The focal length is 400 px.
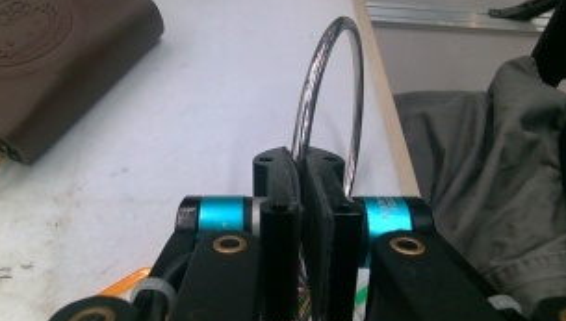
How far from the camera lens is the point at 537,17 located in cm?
127.1

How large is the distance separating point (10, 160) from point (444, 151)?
0.894 ft

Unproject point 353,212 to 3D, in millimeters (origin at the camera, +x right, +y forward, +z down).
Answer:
(14, 84, 11)

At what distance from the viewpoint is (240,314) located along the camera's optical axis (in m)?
0.057

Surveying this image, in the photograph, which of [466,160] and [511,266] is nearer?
[511,266]

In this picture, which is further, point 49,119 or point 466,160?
point 466,160

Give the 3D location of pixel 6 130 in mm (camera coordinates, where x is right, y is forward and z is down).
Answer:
(-107, 150, -12)

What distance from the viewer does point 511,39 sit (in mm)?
1221

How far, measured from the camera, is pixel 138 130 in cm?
18.5

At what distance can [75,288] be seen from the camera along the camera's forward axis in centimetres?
14.5

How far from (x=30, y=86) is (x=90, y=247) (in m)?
0.071

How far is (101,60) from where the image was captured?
0.180 m

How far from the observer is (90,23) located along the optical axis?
0.593 ft

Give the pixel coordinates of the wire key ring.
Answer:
(329, 95)

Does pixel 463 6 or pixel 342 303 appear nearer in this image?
pixel 342 303

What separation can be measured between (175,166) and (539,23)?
56.04 inches

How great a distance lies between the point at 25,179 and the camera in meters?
0.167

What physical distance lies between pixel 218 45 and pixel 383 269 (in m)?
0.176
